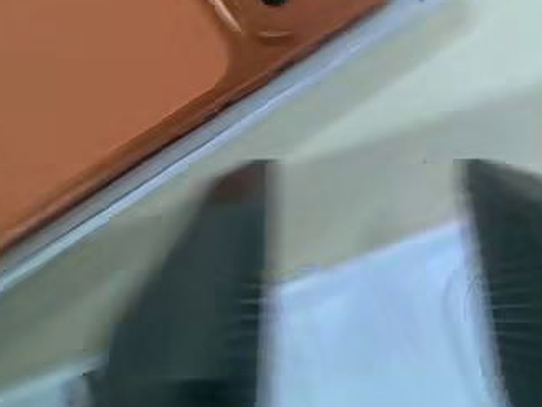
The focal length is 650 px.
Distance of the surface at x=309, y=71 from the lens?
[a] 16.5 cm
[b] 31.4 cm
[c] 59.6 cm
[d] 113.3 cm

a

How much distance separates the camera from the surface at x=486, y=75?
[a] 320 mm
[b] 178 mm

b

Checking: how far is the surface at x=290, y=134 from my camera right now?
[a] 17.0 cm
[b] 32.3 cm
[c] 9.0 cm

a

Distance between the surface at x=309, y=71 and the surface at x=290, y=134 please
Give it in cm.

1.7 cm

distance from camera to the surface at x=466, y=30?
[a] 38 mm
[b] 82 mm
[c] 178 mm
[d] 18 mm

c

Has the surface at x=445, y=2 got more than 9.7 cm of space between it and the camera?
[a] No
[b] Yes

b

